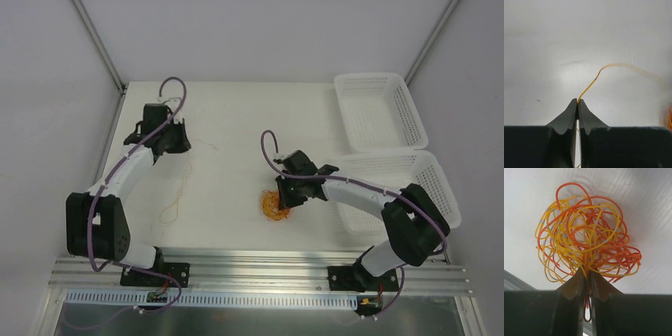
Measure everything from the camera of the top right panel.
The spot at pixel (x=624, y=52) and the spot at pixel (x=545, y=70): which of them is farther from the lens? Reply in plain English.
The spot at pixel (x=624, y=52), it's more distant.
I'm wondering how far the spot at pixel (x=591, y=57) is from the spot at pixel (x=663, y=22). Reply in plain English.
Estimated: 0.174 metres.
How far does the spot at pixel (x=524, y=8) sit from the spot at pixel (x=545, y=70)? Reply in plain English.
I'd say 0.103 metres.
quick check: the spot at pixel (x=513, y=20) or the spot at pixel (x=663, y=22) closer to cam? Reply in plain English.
It's the spot at pixel (x=513, y=20).
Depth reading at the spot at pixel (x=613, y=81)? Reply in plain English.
Its depth is about 0.277 metres.
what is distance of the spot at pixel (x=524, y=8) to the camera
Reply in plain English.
I'd estimate 0.213 metres.
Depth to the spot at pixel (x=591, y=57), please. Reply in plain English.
Approximately 0.257 metres.
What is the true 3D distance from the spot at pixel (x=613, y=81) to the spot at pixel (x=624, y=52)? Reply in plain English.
Around 0.061 metres, point to point.
